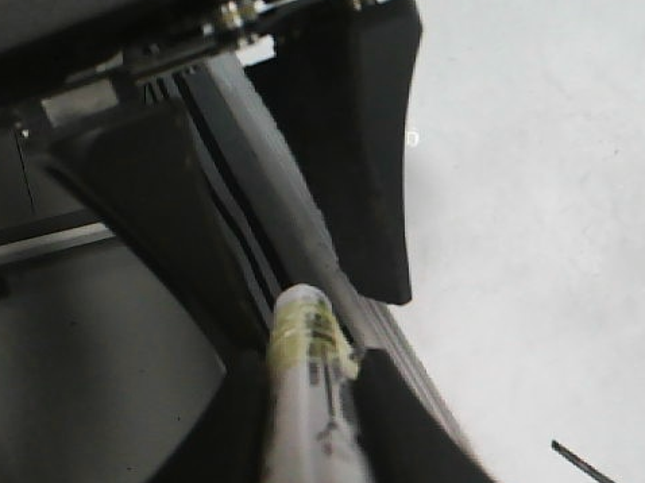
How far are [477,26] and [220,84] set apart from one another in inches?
5.92

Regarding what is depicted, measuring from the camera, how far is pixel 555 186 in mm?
267

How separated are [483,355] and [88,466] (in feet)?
3.29

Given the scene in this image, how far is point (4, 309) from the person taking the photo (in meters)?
1.24

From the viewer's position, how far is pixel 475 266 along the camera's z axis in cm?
27.8

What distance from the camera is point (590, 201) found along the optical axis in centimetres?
25.9

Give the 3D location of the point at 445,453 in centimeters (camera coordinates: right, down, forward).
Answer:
(1.5, 2.6, 8.2)

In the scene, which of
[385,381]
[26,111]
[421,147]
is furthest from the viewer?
[421,147]

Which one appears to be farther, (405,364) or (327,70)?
(405,364)

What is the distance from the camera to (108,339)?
4.077 ft

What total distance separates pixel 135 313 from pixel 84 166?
1211 millimetres

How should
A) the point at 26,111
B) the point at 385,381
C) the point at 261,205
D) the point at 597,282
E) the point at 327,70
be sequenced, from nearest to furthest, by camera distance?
the point at 385,381, the point at 26,111, the point at 327,70, the point at 597,282, the point at 261,205

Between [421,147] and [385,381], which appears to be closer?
[385,381]

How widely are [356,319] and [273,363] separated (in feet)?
0.65

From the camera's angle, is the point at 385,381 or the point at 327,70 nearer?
the point at 385,381

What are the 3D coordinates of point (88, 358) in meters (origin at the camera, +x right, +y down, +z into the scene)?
(-0.428, 0.213, 1.216)

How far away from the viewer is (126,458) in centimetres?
112.3

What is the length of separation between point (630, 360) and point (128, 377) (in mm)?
1091

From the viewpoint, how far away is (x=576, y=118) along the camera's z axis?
0.879 ft

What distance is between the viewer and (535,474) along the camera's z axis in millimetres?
251

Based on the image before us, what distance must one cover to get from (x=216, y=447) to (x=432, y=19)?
0.904 ft

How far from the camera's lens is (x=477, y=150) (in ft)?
0.94

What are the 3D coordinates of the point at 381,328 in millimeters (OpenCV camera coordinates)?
(26, 39, 294)
